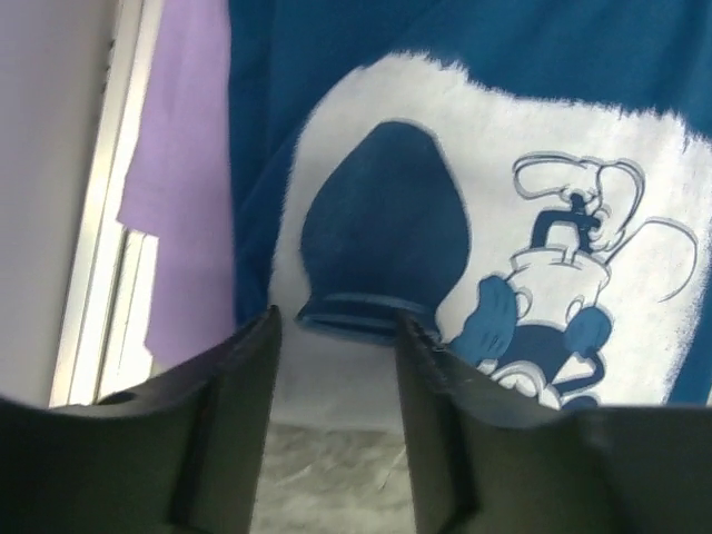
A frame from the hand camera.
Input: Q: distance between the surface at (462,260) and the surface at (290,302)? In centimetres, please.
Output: Estimated: 6.8 cm.
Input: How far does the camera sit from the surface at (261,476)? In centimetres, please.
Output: The surface at (261,476) sits about 20.1 cm away.
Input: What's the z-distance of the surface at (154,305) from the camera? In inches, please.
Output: It's roughly 6.6 in from the lens.
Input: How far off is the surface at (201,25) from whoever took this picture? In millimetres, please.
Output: Roughly 163 mm from the viewpoint.
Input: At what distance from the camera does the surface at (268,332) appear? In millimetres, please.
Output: The surface at (268,332) sits about 128 mm away.
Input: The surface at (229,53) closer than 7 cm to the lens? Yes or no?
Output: no
